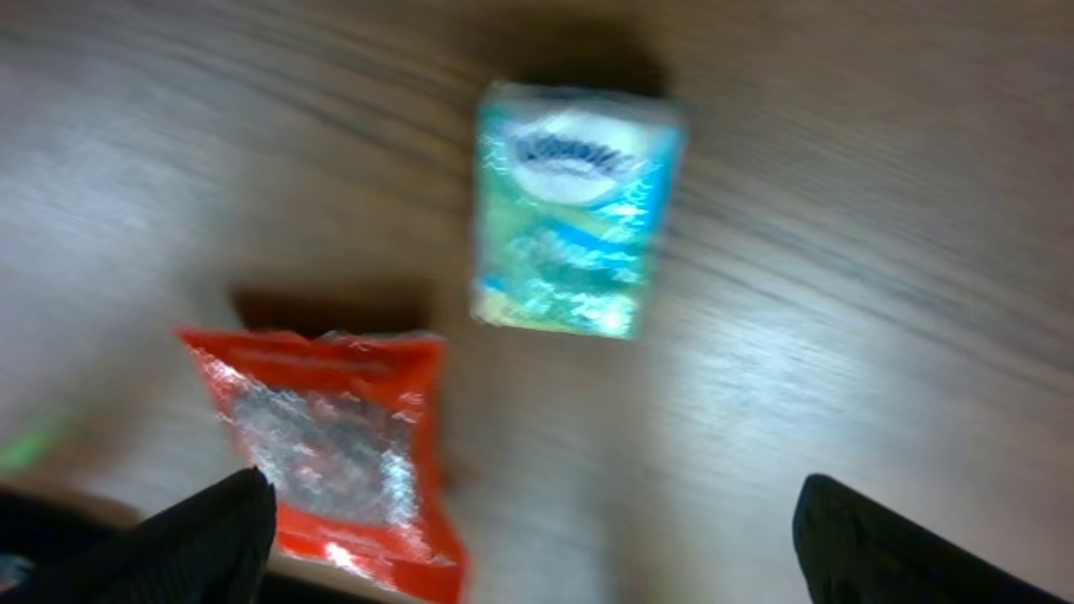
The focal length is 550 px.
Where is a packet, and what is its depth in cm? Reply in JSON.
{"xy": [579, 148], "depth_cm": 14.6}
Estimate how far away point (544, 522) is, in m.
0.289
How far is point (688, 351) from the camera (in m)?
0.213
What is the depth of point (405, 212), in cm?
19.4
